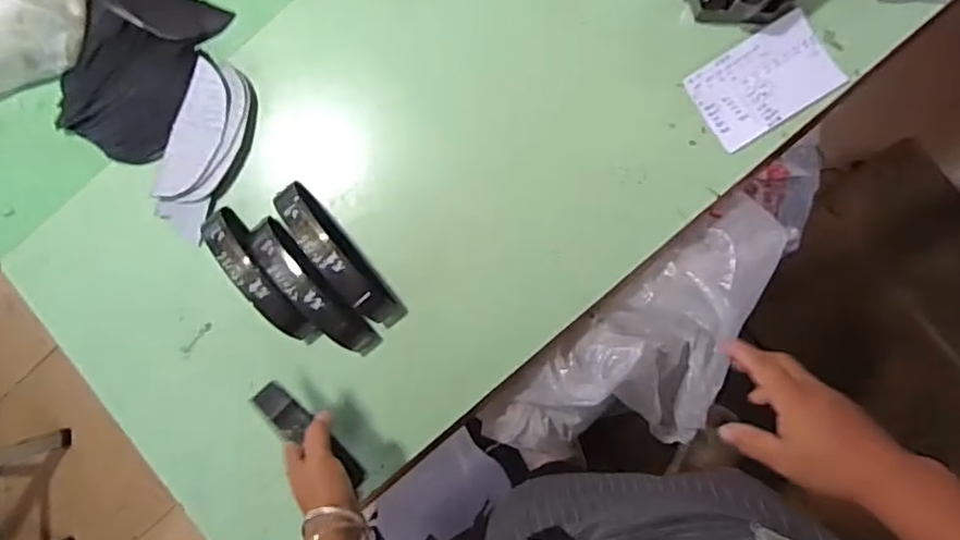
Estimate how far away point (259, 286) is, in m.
0.721
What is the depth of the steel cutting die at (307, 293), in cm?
73.1
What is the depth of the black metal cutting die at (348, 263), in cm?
73.5
